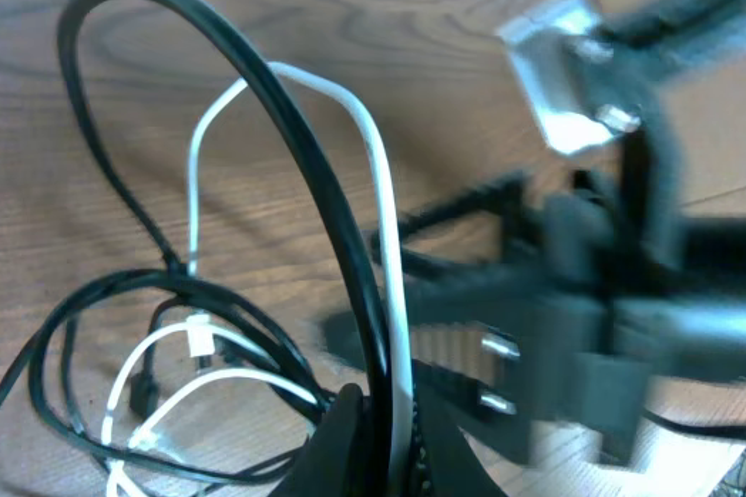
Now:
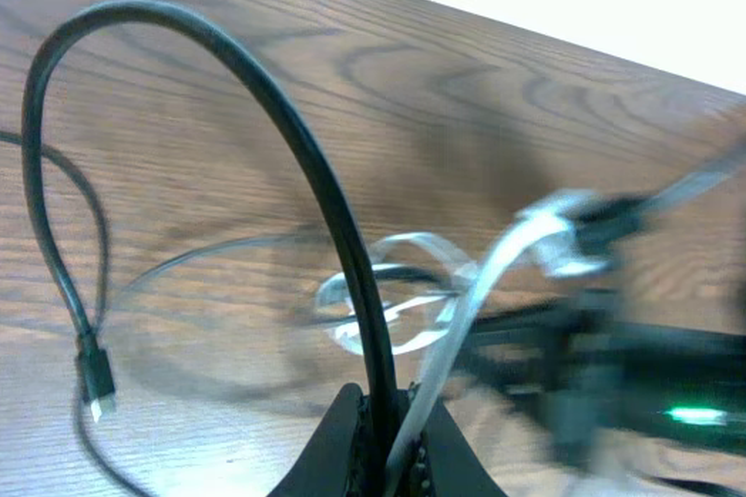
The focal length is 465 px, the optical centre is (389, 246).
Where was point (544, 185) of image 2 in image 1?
[384, 128]
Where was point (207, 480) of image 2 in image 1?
out of view
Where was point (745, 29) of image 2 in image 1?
out of view
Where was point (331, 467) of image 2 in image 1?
on the gripper
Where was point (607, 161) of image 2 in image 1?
[451, 87]
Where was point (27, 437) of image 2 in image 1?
out of view
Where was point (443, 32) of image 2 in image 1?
out of view
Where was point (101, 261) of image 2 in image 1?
out of view
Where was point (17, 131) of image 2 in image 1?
out of view
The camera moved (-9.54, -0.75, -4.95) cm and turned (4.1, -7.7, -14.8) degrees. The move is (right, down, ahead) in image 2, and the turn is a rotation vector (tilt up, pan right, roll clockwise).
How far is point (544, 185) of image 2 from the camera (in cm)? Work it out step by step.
In image 1: (384, 128)
Lens distortion: small
With the camera's turn undone = (384, 128) rotated by (-4.1, 7.7, 14.8) degrees = (472, 172)
Disparity in x = 472 − 544 = -72 px
Pixels from centre = 472 − 389 = 83 px
Depth = (focal length × move right − pixels from centre × move ahead) ÷ disparity = (465 × (-9.54) − 83 × (-4.95)) ÷ (-72) = (-4436.1 − (-410.85)) ÷ (-72) = -4025.25 ÷ (-72) = 55.9 cm
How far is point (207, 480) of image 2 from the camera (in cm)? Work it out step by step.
In image 1: out of view, so can't triangulate
Depth by eye ≈ 34.2 cm
